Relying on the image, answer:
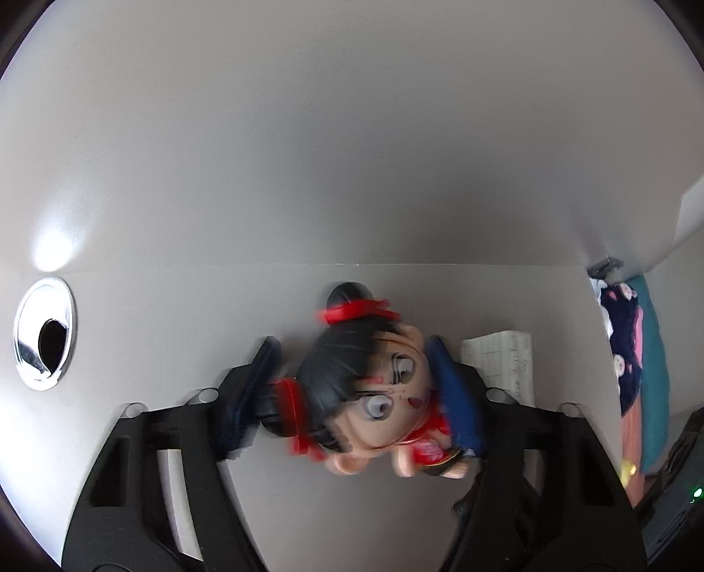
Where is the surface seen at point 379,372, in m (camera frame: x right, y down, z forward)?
(0.009, 0.031, 0.087)

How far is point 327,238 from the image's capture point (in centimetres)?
13.7

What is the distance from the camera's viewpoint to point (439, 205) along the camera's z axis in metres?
0.127

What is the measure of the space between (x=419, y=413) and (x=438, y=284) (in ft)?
0.358

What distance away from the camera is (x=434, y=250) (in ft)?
0.561

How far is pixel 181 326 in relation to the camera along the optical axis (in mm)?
115

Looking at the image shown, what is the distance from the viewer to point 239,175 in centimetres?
8.7

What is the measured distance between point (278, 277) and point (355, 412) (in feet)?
0.289

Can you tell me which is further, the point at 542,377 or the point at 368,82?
the point at 542,377

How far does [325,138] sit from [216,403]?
93mm

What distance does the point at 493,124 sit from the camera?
81 mm

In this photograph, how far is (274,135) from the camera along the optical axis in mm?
76

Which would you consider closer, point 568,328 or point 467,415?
point 467,415

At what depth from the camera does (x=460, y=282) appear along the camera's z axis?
0.626 ft

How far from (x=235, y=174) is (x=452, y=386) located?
0.107 meters

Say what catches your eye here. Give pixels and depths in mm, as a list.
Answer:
- small doll (374, 387): 84 mm
- grey wall (352, 132): 81 mm

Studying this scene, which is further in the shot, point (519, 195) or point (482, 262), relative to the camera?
point (482, 262)

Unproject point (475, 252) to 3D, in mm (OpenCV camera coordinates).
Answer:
(90, -21, 186)
